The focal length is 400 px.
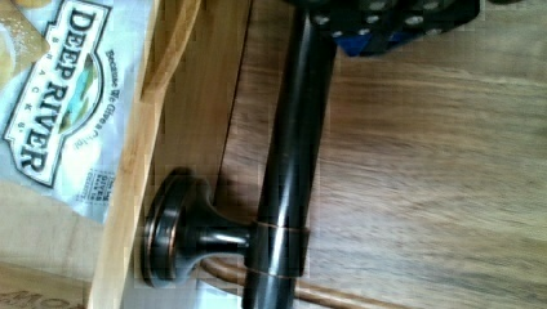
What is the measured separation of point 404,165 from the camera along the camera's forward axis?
8.93 inches

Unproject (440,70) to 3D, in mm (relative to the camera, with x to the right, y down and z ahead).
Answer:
(93, -46, 231)

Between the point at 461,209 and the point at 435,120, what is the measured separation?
51 mm

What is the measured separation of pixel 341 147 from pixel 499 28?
11.3 centimetres

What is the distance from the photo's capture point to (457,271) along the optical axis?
0.217 metres

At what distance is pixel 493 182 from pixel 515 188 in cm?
1.2

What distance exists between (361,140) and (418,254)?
0.070 metres

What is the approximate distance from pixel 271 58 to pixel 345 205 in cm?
9.9

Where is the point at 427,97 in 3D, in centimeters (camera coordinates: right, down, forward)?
(8.5, -3.1, 23.0)

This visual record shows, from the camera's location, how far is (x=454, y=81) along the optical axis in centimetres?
22.9

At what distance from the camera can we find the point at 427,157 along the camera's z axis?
0.226 m

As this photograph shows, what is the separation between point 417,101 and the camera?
23.0 centimetres

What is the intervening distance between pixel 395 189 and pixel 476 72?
0.081 m

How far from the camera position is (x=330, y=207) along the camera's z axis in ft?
0.753

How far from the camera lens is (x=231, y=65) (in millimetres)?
227

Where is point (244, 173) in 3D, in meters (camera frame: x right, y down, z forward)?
(-0.021, 0.014, 0.239)

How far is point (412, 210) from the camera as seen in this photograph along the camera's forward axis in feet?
0.733

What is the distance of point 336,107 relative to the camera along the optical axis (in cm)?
23.6
